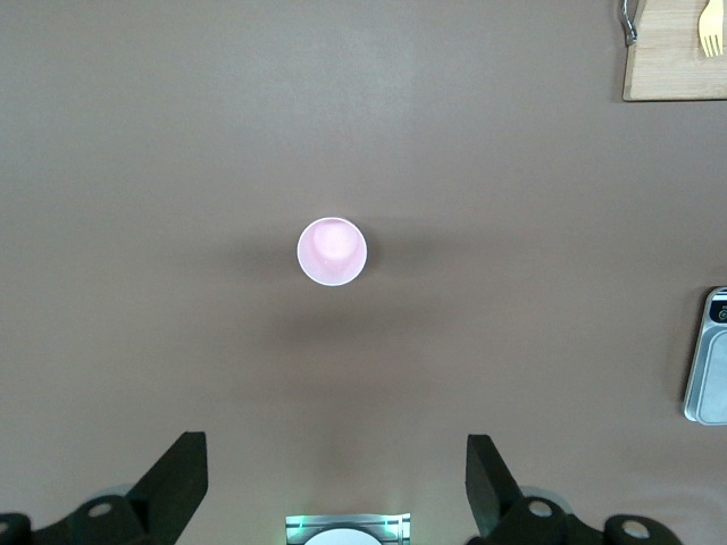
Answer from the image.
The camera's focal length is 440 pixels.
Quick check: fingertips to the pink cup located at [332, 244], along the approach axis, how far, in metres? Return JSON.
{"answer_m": 0.394}
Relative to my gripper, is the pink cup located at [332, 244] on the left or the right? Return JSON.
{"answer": "left"}
